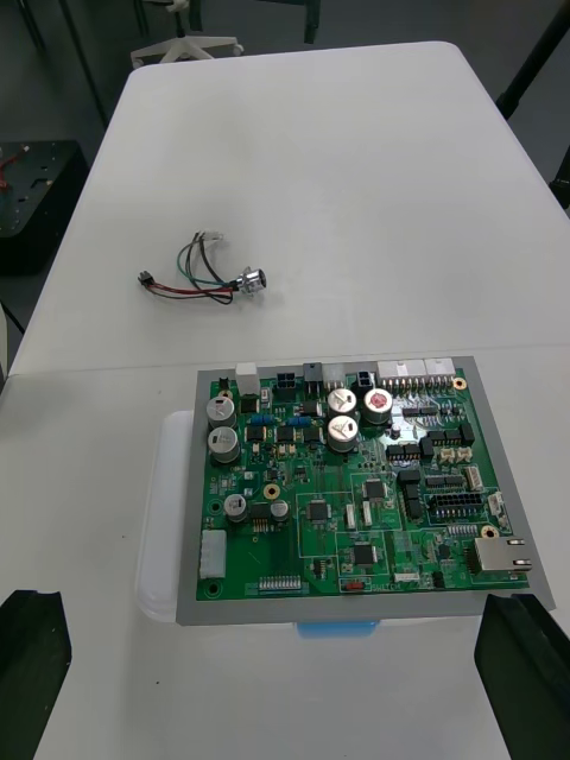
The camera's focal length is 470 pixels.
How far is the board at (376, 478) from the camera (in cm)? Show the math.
True size ≈ 17.2 cm
Opposite edges: (204, 484), (494, 474)
Size in pixels = √((494 − 204)² + (484 − 474)²) = 290 px
Distance from the camera = focal length × true size ÷ size in pixels = 470 × 17.2 ÷ 290 = 27.9 cm
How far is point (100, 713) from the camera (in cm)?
32.9
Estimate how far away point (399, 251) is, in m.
0.611
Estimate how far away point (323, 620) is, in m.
0.236
